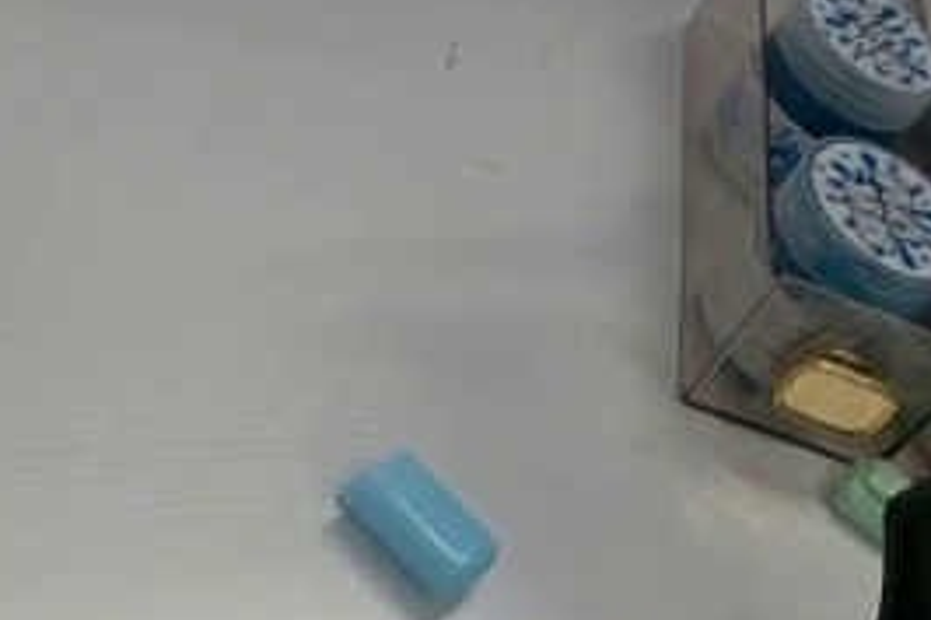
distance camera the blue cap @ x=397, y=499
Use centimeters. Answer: That's 36 cm.
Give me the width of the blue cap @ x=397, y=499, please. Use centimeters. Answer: I'd put it at 2 cm.
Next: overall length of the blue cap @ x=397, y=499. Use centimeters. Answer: close to 4 cm
